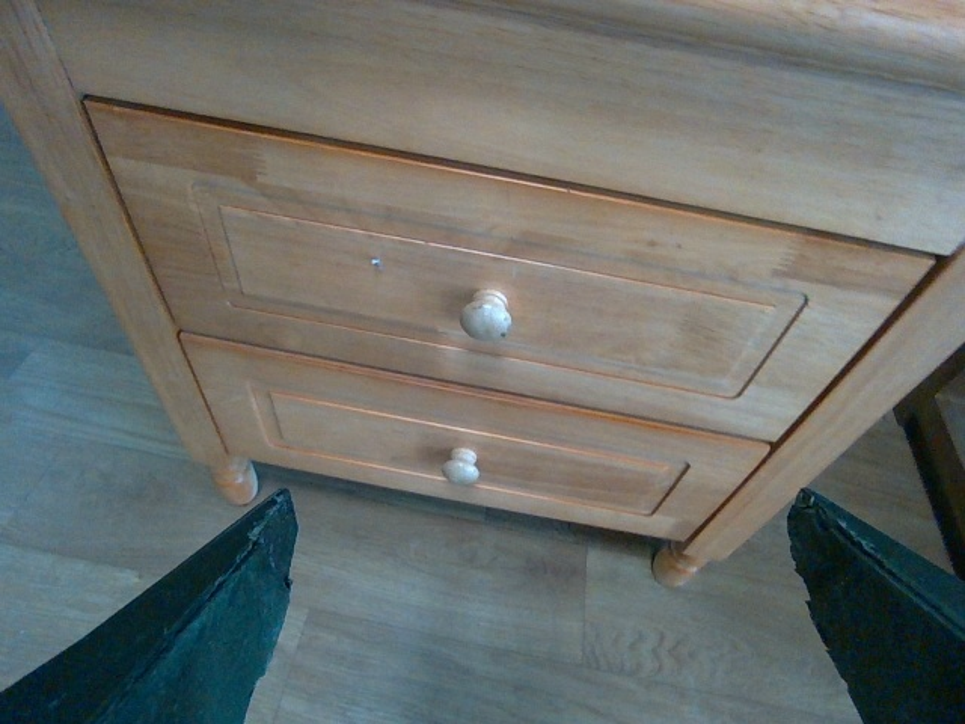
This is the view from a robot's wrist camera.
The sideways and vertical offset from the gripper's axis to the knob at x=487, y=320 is 7 mm to the left and 55 mm down.
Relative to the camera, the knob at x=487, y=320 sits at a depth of 289 mm.
